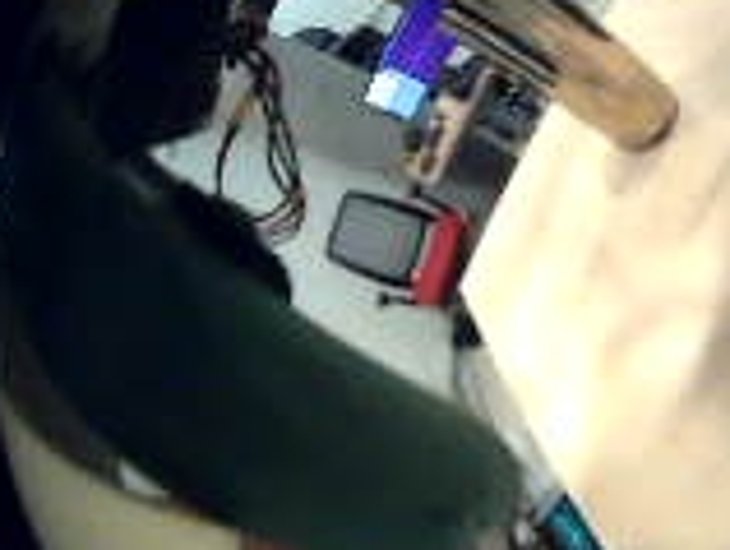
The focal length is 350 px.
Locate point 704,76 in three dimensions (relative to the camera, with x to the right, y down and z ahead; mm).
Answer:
(339, -249, 228)

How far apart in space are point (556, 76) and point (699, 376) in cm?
32.3

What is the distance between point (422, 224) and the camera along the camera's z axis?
7.000ft

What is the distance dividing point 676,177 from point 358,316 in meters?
2.105

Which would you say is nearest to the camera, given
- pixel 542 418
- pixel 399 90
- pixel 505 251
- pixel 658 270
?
pixel 658 270

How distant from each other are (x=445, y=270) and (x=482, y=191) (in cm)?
94.8

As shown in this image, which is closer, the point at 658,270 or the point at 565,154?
the point at 658,270

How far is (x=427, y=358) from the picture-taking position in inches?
91.22

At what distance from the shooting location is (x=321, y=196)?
2.554 m

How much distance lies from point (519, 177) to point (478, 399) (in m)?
1.620

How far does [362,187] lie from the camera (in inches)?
104.43

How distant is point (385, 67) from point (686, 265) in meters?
2.078

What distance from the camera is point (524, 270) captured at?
521mm

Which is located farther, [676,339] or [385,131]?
[385,131]

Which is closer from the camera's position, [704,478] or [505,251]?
[704,478]

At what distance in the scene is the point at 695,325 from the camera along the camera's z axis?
0.194 metres

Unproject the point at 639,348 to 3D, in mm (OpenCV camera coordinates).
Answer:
(246, 76, 253)

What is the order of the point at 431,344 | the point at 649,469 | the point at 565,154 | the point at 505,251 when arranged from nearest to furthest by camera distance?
1. the point at 649,469
2. the point at 565,154
3. the point at 505,251
4. the point at 431,344

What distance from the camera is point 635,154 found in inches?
12.61

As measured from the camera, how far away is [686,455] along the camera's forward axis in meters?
0.176

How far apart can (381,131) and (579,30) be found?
8.337 feet

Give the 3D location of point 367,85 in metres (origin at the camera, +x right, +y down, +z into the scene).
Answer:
(-0.101, -1.230, 2.362)

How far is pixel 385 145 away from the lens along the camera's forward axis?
8.803ft
